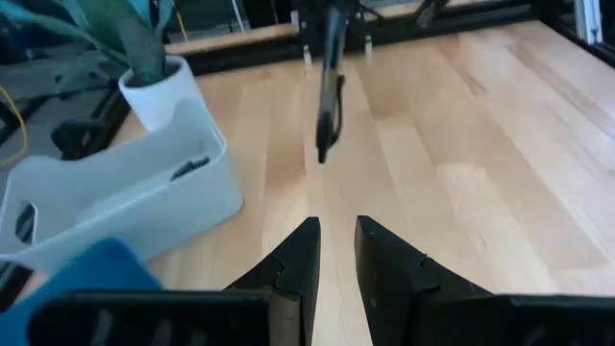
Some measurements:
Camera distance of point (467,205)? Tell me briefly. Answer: Point (467,205) appears at a camera distance of 29.7 cm.
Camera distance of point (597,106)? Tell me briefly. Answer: Point (597,106) appears at a camera distance of 36.7 cm.
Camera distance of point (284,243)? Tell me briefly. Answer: Point (284,243) appears at a camera distance of 8.0 cm.
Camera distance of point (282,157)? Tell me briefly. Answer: Point (282,157) appears at a camera distance of 38.2 cm.
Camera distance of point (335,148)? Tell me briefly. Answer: Point (335,148) appears at a camera distance of 37.9 cm.
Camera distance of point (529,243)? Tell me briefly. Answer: Point (529,243) appears at a camera distance of 26.2 cm.
